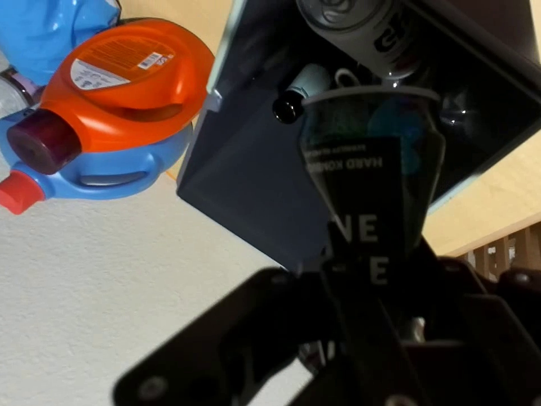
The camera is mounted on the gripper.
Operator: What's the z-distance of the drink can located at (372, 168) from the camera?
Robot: That's 13.4 centimeters.
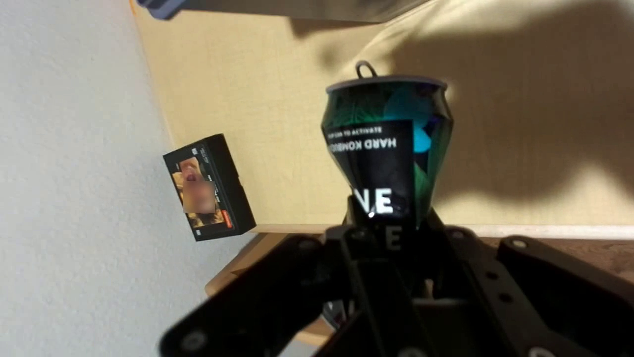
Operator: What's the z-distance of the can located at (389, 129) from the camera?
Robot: That's 13.0 centimeters.
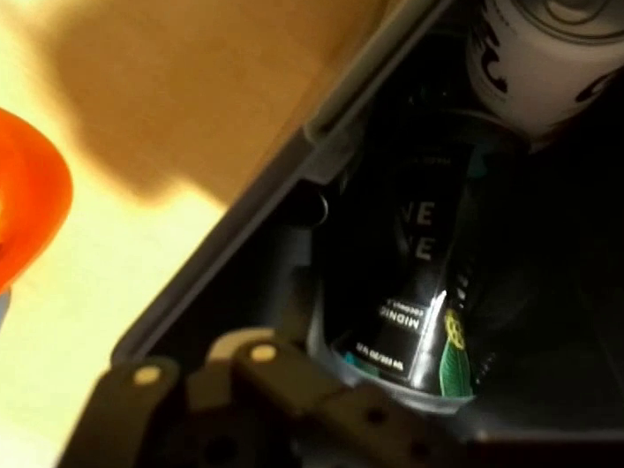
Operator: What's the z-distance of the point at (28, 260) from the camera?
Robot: That's 52.0 centimeters.
